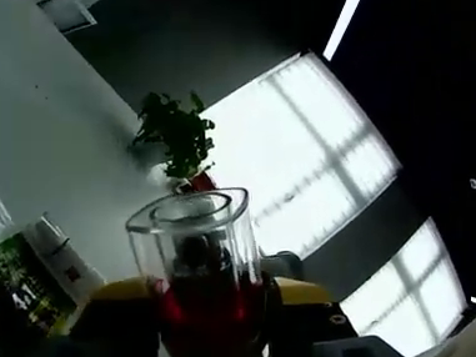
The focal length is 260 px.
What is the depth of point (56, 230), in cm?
23.9
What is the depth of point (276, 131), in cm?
261.3
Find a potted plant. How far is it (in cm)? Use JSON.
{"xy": [174, 129], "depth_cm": 99.9}
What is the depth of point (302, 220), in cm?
243.2
